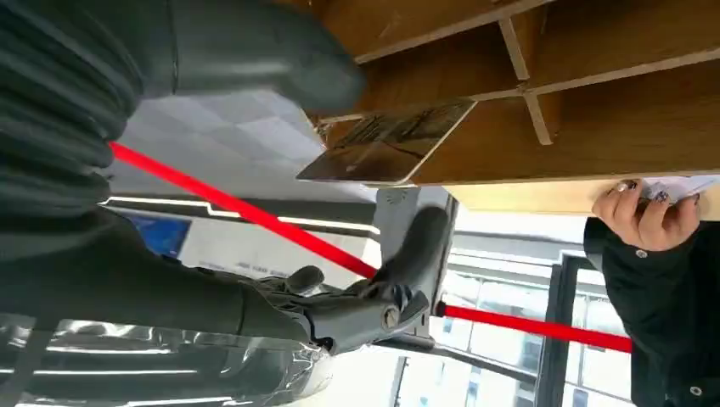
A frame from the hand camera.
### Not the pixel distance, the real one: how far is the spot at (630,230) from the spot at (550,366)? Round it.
around 308cm

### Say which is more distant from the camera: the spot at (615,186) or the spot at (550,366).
the spot at (550,366)

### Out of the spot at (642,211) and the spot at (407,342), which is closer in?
the spot at (642,211)

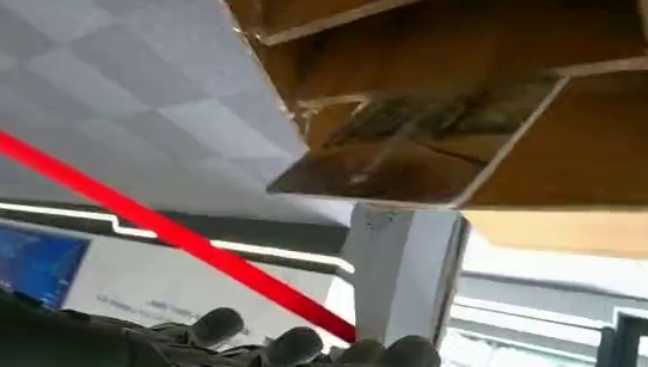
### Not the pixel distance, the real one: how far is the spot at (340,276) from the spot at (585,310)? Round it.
around 150cm

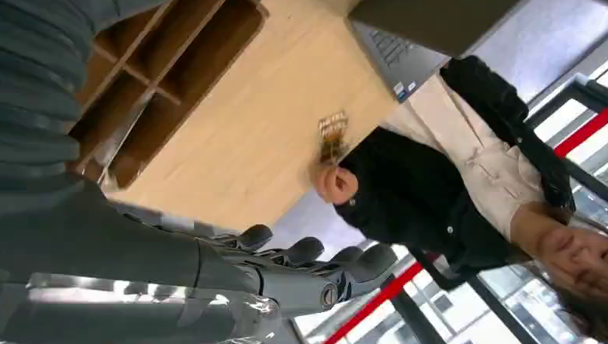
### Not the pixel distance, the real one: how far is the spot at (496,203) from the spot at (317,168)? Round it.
around 42cm

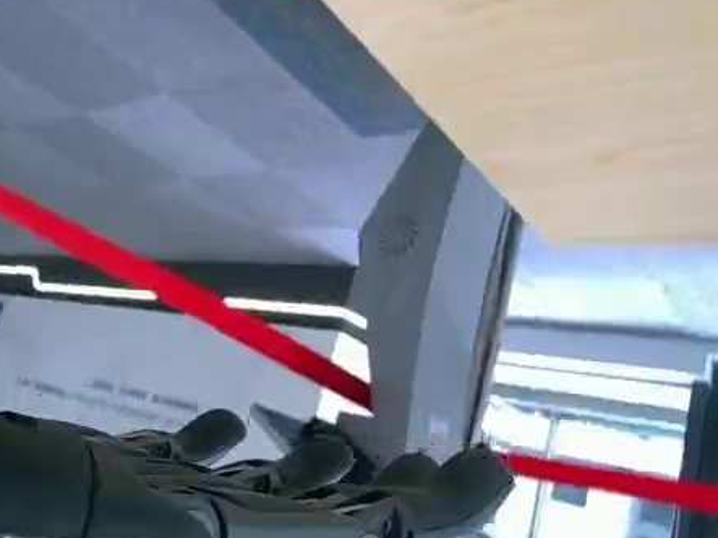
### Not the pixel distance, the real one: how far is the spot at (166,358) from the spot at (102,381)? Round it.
around 54cm

